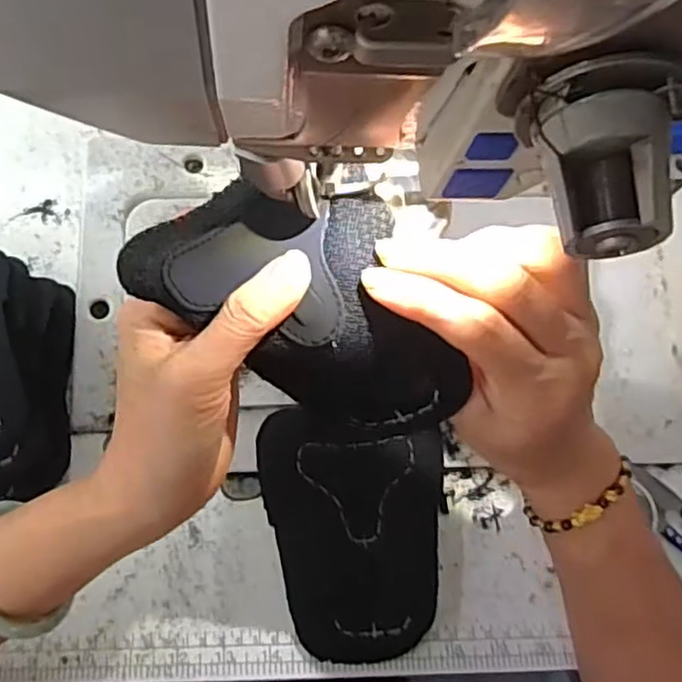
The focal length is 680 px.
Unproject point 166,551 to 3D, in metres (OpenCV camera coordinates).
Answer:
(-0.102, 0.123, 0.387)

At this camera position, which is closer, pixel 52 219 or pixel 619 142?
pixel 619 142

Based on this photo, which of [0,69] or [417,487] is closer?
[0,69]

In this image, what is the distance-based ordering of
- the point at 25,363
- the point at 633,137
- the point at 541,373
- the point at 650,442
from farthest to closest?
1. the point at 650,442
2. the point at 25,363
3. the point at 541,373
4. the point at 633,137

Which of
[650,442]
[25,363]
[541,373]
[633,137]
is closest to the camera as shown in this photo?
[633,137]

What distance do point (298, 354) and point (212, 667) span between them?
0.699 feet

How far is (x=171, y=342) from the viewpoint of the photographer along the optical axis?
25.4 cm

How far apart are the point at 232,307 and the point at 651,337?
12.66 inches

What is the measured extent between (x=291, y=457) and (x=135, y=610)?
0.124m

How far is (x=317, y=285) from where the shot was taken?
0.836 ft

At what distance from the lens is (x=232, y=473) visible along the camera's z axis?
409 millimetres

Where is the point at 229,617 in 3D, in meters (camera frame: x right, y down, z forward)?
(-0.063, 0.157, 0.378)

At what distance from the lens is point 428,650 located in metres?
0.383

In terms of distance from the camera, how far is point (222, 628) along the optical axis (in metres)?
0.375

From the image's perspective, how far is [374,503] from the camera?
38.9cm

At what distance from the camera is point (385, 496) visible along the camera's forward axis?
391 mm

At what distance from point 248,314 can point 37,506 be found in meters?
0.121

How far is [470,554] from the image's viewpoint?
0.406m

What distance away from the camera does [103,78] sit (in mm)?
146

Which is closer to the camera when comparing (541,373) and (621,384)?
(541,373)

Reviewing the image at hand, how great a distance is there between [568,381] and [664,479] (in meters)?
0.233

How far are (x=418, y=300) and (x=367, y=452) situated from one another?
0.175 meters

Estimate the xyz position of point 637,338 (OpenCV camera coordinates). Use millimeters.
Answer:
(190, -1, 457)
